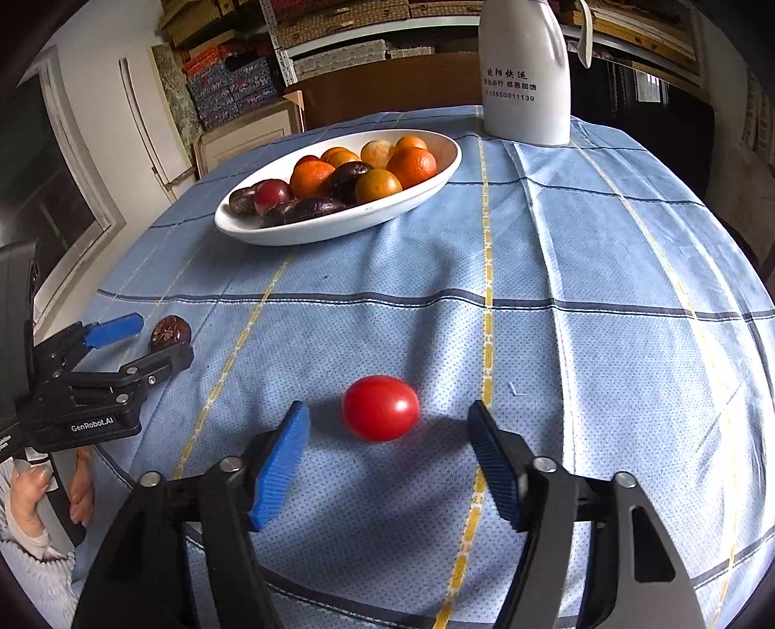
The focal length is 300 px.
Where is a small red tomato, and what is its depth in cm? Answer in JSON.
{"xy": [380, 407], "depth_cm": 11.3}
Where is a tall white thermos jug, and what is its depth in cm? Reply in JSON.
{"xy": [523, 114], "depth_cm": 29.8}
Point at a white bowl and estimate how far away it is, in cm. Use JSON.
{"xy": [362, 217], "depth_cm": 19.3}
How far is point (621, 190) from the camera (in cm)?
22.5
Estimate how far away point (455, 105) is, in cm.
89.9
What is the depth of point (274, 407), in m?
0.146
